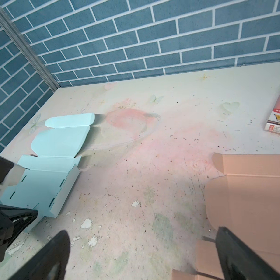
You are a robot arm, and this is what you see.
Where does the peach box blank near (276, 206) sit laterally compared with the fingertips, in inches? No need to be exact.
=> I'd say 8in right.
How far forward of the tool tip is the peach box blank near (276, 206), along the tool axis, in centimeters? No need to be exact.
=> That'd be 10cm.
